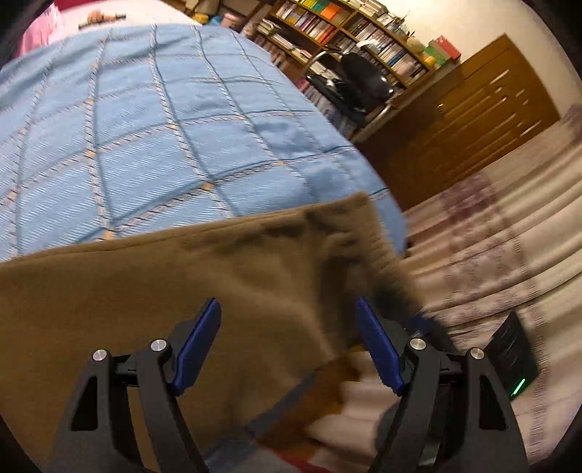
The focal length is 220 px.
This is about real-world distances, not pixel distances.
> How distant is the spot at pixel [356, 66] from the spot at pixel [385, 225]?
Just about 140.5 centimeters.
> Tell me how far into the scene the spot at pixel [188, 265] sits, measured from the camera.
Roughly 18.6 centimeters from the viewpoint.
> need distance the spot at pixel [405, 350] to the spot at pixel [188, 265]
17.8 centimeters or so.
